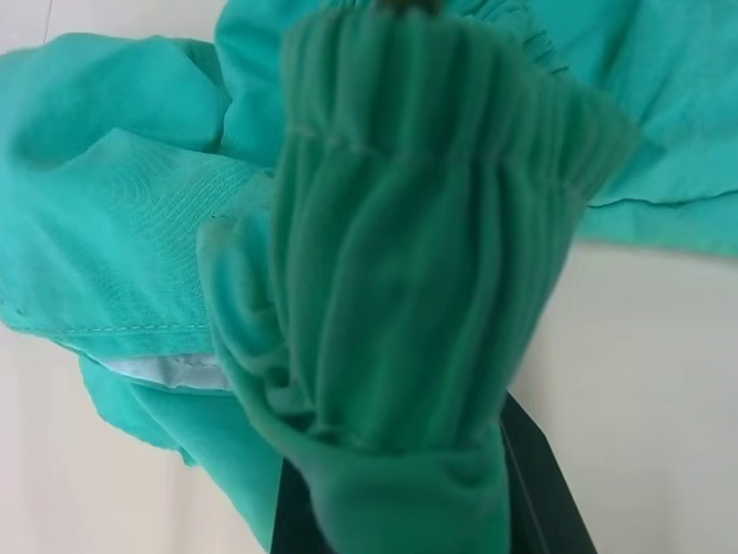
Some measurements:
Operator: Checking: how far is the surface at (107, 311) from my camera right now?
A. 10.7 centimeters B. 5.2 centimeters
Robot: A
Operator: How much distance separates the camera from the surface at (306, 381)?
A. 20.2 centimeters B. 11.0 centimeters C. 6.0 centimeters D. 3.2 centimeters
Robot: C
Operator: Let me know the depth of the surface at (266, 393).
A. 6.2 centimeters B. 3.4 centimeters
Robot: A
Operator: How far is the surface at (99, 98) from me, looking through this camera?
A. 12.2 centimeters B. 28.7 centimeters C. 18.7 centimeters
Robot: A
Operator: Let me know the depth of the surface at (206, 166).
A. 45.2 centimeters B. 10.4 centimeters C. 21.7 centimeters D. 5.0 centimeters
Robot: B
Operator: What's the camera's distance to the surface at (85, 264)?
A. 10.8 centimeters B. 22.8 centimeters C. 5.1 centimeters D. 2.4 centimeters
Robot: A
Operator: How far is the surface at (171, 223) from the surface at (206, 166)?
Robot: 1.4 centimeters
